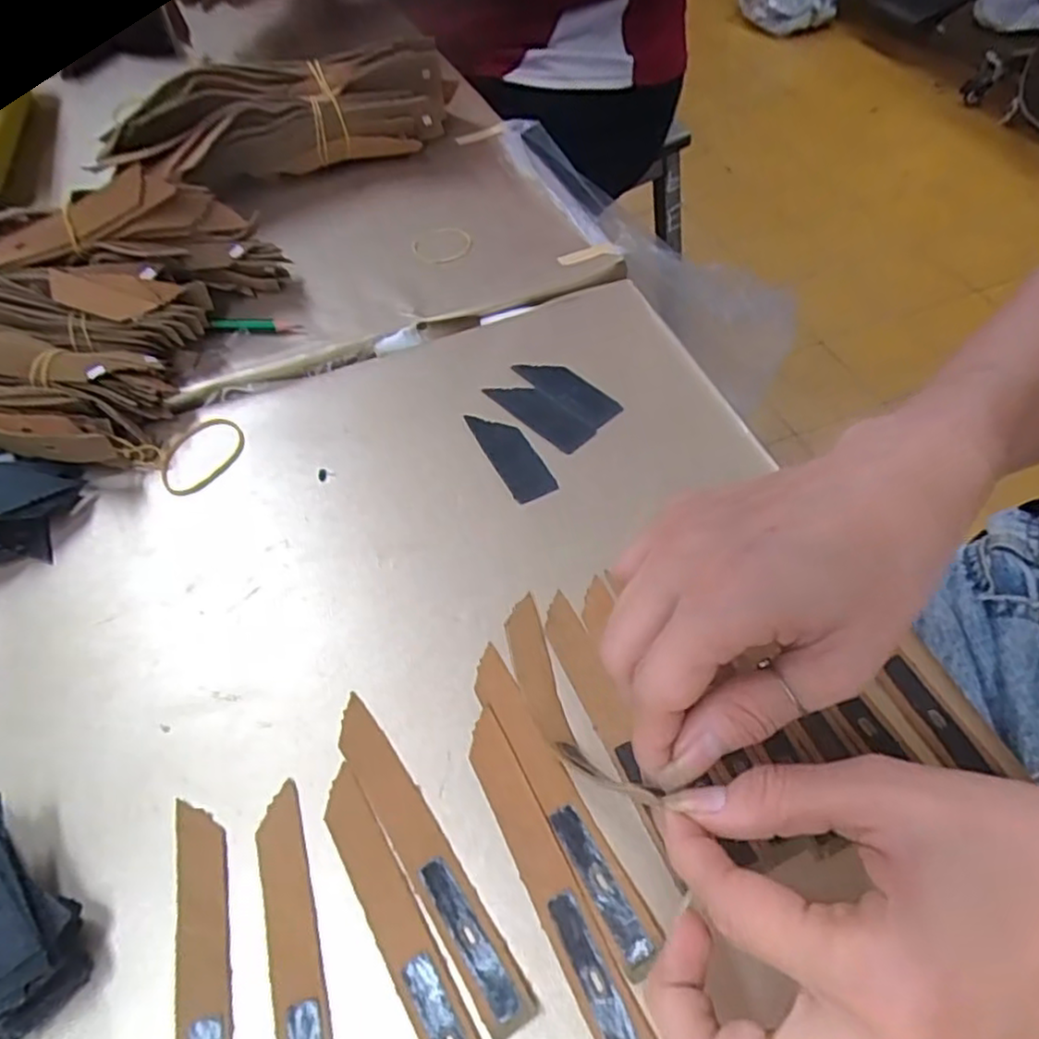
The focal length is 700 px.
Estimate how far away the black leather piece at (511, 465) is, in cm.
35.9
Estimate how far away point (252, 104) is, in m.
0.479
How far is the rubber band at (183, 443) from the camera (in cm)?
37.4
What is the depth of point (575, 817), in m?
0.255
